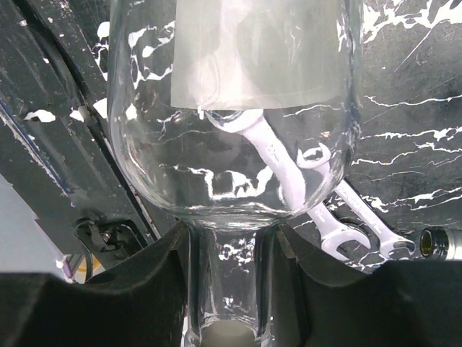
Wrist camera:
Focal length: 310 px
From the fingertips, how far forward (along the gripper axis) is the small labelled bottle near column 447, row 245, in meters?
roughly 0.033 m
Whether the small labelled bottle near column 447, row 245 is to the gripper's right. Yes or no?
yes
